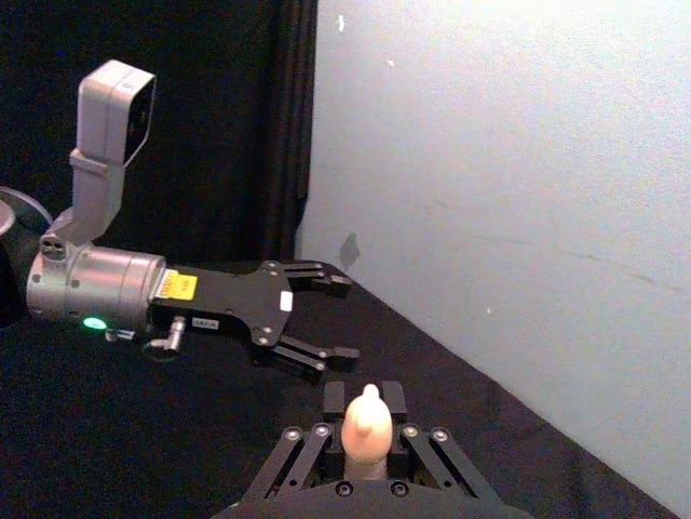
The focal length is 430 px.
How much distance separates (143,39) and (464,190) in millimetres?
654

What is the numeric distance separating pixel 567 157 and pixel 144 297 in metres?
0.41

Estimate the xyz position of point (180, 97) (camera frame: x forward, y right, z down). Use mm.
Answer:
(831, -319, -318)

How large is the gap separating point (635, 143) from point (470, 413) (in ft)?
0.98

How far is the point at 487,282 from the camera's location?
519 millimetres

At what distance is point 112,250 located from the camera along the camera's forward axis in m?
0.30

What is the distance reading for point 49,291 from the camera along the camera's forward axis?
0.27 metres

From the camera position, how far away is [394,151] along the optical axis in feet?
2.19

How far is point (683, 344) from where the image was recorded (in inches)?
13.58

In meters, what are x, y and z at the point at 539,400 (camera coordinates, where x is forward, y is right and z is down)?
(0.462, 0.214, 0.154)

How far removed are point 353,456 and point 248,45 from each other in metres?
0.91

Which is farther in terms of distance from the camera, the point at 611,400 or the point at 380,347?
the point at 380,347

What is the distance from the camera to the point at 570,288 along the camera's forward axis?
427mm

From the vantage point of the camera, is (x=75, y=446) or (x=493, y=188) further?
(x=493, y=188)

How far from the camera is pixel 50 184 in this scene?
774 millimetres

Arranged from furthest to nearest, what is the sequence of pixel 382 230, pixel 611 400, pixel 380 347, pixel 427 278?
pixel 382 230 → pixel 427 278 → pixel 380 347 → pixel 611 400

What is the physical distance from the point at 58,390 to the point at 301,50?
0.76 metres

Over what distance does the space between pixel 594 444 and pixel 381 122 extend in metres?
0.53

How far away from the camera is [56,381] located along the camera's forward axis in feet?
1.31

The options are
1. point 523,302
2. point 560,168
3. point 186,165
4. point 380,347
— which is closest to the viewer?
point 560,168

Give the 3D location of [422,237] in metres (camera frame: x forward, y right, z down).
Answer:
(0.620, 0.116, -0.033)

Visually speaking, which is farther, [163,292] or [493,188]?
[493,188]

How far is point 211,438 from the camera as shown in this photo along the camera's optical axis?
358 mm
